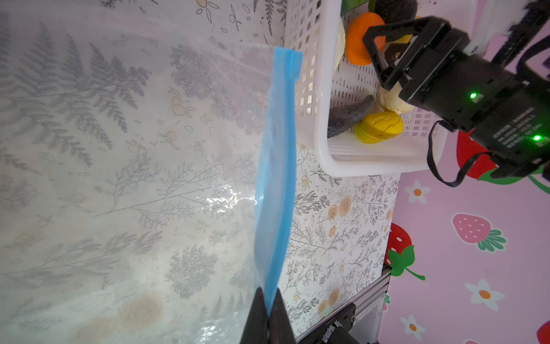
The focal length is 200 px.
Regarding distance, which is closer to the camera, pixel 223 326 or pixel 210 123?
pixel 210 123

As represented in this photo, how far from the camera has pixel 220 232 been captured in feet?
0.797

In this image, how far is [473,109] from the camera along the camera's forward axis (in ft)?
0.679

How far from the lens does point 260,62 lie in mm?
241

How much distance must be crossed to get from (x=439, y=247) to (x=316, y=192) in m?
0.440

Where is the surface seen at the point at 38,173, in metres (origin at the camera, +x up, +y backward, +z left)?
(-0.001, -0.142, 0.177)

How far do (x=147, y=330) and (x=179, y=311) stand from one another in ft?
0.113

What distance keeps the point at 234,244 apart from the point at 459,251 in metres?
0.580

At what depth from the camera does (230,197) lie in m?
0.244

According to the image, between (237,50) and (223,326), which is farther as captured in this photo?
(223,326)

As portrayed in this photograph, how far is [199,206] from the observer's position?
0.222 metres

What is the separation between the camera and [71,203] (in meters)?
0.155

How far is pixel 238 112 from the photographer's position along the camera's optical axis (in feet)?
0.767

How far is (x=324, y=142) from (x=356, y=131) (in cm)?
20.6

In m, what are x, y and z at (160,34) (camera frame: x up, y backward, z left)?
(0.113, -0.178, 0.101)

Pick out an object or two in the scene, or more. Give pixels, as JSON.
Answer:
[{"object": "blue zipper", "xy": [277, 169]}]

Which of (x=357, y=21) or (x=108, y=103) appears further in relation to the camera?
(x=357, y=21)

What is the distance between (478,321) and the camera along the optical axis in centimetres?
47.9
